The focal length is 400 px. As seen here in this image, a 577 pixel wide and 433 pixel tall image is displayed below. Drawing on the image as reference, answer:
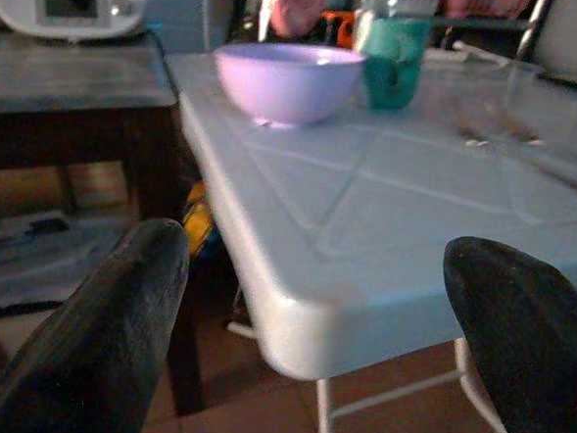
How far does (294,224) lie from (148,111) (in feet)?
1.188

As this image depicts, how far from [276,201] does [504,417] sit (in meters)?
0.182

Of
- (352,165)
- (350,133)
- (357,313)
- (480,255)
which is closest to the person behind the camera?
(480,255)

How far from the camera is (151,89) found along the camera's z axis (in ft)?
1.630

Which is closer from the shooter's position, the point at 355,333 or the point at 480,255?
the point at 480,255

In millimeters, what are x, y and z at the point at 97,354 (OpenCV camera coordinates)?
(-28, 20, 59)

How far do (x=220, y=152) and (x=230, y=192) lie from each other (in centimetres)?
6.8

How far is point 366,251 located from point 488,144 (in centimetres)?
22.7

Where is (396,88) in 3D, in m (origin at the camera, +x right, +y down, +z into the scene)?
(0.115, -0.136, 0.425)

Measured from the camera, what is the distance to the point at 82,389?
0.056m

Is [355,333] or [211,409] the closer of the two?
[355,333]

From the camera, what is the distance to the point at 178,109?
0.521 m

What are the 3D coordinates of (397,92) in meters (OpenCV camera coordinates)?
(0.117, -0.133, 0.427)

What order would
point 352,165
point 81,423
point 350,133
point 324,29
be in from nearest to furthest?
point 81,423 < point 352,165 < point 350,133 < point 324,29

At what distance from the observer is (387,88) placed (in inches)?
16.73

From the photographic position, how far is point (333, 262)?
191 millimetres

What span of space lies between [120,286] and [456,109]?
46.7 cm

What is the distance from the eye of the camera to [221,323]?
1.044 metres

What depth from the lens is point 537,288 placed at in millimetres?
71

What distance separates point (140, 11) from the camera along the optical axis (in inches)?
30.39

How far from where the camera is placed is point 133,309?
6.8cm

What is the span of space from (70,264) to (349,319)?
0.864 meters
